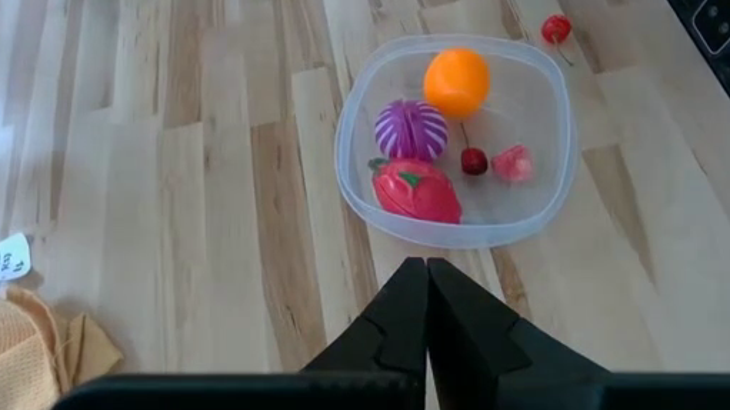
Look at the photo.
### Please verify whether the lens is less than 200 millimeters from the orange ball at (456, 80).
no

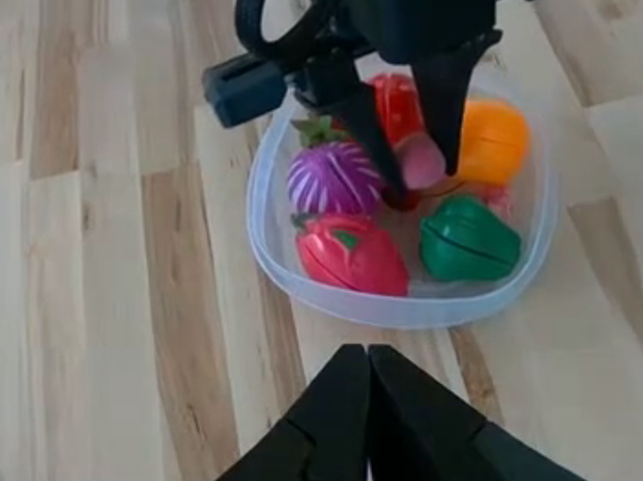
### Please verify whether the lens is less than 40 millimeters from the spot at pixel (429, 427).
no

